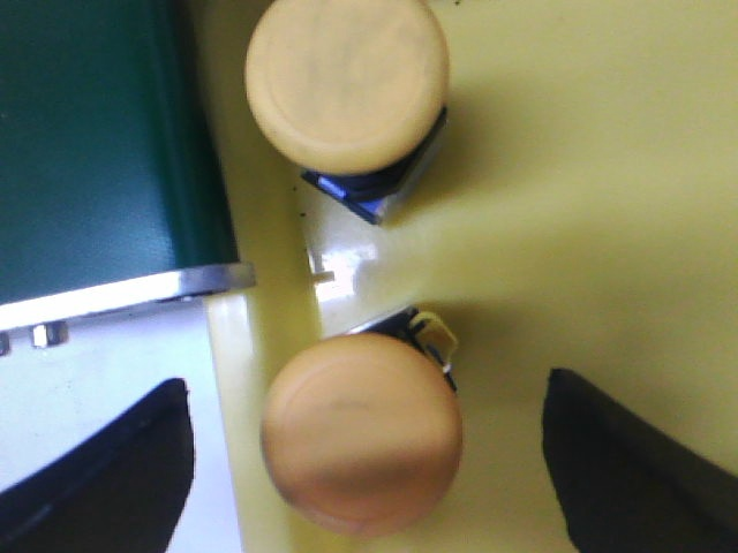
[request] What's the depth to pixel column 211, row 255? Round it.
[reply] 5 in
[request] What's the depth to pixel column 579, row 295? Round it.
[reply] 7 in
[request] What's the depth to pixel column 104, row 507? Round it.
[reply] 3 in
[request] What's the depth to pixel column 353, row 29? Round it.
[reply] 4 in
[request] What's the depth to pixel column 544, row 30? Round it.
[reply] 7 in
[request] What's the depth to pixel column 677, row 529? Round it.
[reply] 3 in
